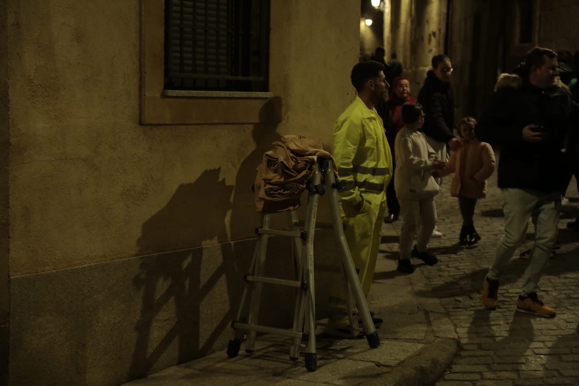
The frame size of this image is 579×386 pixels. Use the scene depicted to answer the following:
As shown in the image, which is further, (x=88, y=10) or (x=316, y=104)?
(x=316, y=104)

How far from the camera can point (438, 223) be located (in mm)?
11062

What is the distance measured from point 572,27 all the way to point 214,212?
14.2 metres

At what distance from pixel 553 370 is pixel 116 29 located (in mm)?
3606

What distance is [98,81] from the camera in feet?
16.1

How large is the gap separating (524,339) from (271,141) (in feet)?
7.88

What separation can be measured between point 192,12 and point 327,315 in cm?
260

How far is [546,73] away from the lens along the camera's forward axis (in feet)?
21.2

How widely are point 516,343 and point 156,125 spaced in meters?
3.05

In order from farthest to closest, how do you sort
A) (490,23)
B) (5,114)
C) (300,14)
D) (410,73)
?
(410,73), (490,23), (300,14), (5,114)

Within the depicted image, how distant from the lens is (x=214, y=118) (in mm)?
5633

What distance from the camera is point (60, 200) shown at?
4.75m

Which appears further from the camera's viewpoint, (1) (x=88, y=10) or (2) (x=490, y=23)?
(2) (x=490, y=23)

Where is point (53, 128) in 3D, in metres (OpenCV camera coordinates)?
(-1.36, -0.37, 4.68)

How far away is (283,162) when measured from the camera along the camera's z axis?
5.26m

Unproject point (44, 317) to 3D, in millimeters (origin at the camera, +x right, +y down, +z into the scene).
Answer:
(-1409, 718, 4676)

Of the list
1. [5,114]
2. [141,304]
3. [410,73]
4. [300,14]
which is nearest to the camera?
[5,114]

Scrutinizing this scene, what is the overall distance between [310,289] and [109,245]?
4.35 ft

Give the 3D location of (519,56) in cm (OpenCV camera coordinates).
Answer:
(594, -353, 2102)

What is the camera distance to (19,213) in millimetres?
4547

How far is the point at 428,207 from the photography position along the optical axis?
8414mm

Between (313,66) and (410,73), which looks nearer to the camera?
(313,66)

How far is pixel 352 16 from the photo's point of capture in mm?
6762
